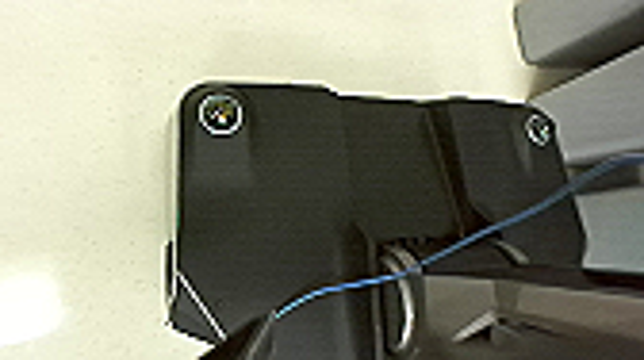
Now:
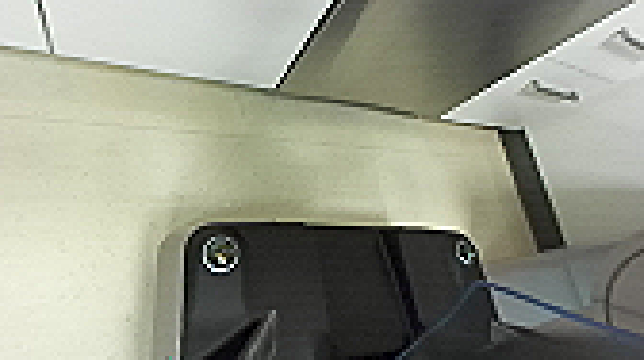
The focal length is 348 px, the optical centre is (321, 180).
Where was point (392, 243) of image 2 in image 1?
[441, 115]
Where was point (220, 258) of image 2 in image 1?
[220, 118]
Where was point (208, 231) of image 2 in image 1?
[206, 89]
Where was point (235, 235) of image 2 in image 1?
[238, 95]
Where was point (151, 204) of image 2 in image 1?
[170, 85]
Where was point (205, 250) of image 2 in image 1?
[201, 109]
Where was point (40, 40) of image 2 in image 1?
out of view
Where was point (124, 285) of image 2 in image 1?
[150, 167]
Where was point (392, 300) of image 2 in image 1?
[437, 180]
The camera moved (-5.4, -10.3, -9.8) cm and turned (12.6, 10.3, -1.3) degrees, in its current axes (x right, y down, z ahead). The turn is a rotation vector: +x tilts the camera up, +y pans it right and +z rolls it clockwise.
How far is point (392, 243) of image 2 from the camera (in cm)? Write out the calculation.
Same point in image 1: (441, 115)
Lens distortion: small
With the camera's turn undone = (441, 115) rotated by (-12.6, -10.3, 1.3) degrees = (373, 195)
Parallax in y = 195 - 243 = -48 px
Pixels from centre = 195 - 180 = 15 px
Depth = (focal length * move down - pixels from centre * move ahead) / parallax = (348 * (-10.3) - 15 * (-9.8)) / (-48) = (-3584.4 - (-147)) / (-48) = -3437.4 / (-48) = 71.6 cm
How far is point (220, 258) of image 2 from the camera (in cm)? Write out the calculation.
Same point in image 1: (220, 118)
Lens distortion: small
With the camera's turn undone = (220, 118) rotated by (-12.6, -10.3, 1.3) degrees = (150, 191)
Parallax in x = 150 - 220 = -70 px
Pixels from centre = 150 - 321 = -171 px
Depth = (focal length * move right - pixels from centre * move ahead) / parallax = (348 * (-5.4) - (-171) * (-9.8)) / (-70) = (-1879.2 - 1675.8) / (-70) = -3555 / (-70) = 50.8 cm
